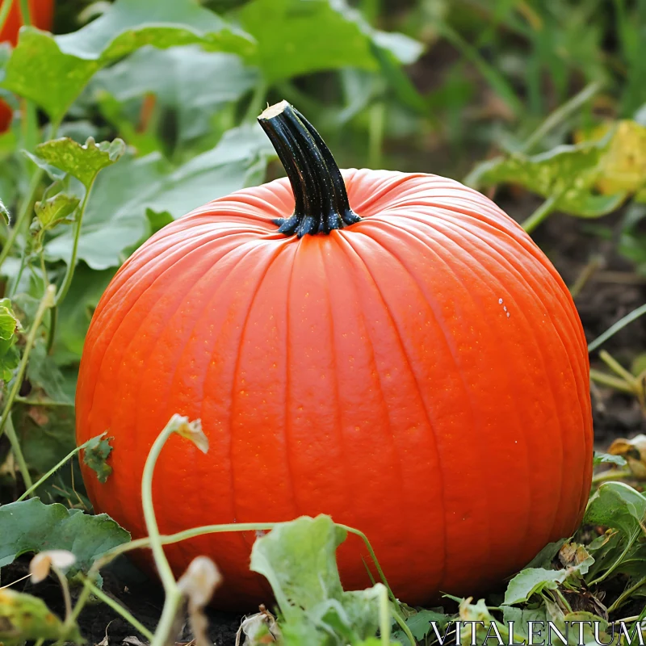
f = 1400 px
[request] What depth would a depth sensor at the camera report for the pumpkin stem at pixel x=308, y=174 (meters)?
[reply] 0.776 m
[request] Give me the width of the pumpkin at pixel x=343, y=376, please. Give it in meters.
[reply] 0.268 m
